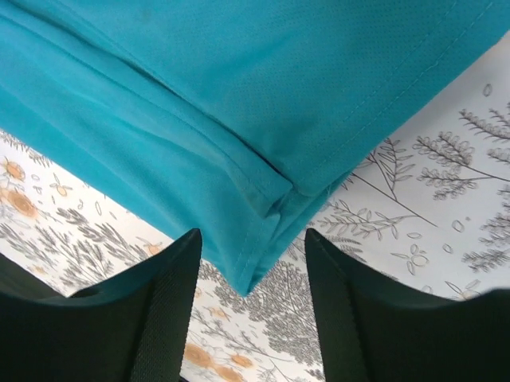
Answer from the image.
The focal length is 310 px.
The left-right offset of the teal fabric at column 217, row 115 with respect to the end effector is 0.018 m left.
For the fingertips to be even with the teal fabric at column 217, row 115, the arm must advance 0.048 m.
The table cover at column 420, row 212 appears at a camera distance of 0.158 m.
